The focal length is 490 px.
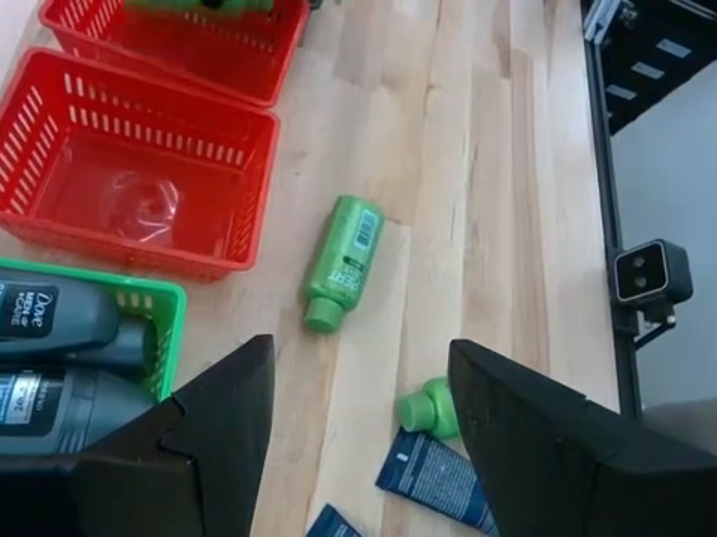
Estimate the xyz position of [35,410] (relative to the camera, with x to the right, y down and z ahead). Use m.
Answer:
(-0.134, 0.059, 0.187)

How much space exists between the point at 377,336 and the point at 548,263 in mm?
176

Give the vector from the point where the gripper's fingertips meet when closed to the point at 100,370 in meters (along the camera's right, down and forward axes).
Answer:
(-0.124, 0.029, 0.110)

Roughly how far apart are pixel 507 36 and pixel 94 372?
0.51 m

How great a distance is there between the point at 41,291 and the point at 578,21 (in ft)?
2.05

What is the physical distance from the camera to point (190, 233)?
0.32 meters

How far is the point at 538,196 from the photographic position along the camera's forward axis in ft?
1.47

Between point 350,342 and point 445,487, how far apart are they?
0.349ft

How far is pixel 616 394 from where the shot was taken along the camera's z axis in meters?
0.39

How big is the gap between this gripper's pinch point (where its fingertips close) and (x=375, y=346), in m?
0.23

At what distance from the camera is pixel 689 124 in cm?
226.9

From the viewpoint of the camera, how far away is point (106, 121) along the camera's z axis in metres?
0.31

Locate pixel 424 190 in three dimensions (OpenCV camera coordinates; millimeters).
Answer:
(53, -64, 403)

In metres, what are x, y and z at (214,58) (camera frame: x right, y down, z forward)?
(-0.115, -0.167, 0.376)

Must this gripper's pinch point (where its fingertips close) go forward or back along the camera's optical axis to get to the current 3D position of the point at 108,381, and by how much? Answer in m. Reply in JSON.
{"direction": "forward", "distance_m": 0.102}

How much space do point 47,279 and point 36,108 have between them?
0.13 m

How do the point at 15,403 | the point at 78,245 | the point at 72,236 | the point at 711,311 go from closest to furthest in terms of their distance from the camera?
the point at 15,403 → the point at 72,236 → the point at 78,245 → the point at 711,311

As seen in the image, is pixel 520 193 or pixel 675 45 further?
pixel 675 45

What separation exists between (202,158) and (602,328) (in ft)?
1.13

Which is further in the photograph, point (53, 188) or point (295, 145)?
point (295, 145)

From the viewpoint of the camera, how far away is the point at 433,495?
294mm

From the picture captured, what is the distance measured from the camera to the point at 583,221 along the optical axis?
45.3 cm

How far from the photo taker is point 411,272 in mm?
368

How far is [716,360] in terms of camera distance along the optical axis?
1.75m

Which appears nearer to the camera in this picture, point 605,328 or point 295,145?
point 295,145

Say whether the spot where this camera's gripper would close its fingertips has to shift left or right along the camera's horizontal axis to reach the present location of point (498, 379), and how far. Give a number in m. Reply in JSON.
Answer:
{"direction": "right", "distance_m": 0.023}

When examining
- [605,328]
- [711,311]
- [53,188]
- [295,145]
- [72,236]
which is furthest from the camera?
[711,311]
